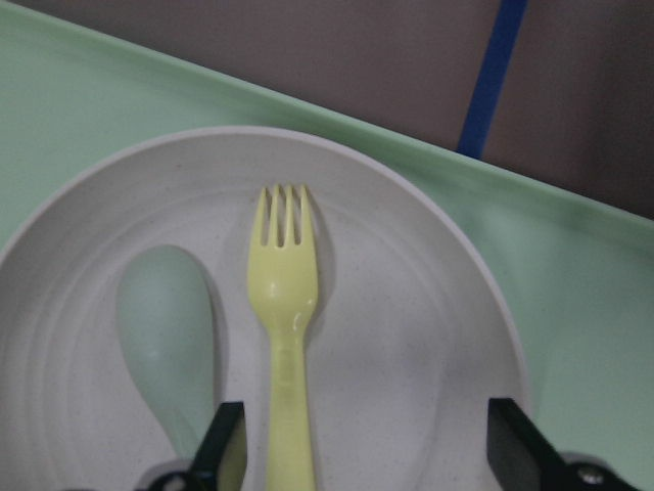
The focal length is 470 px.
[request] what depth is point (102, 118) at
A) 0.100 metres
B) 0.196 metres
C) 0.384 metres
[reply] B)
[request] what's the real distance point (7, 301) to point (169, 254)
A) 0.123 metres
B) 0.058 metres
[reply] B)
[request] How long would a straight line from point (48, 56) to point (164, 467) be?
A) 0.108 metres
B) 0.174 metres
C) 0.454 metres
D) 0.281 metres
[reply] B)
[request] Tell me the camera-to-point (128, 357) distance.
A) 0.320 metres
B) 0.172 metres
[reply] B)
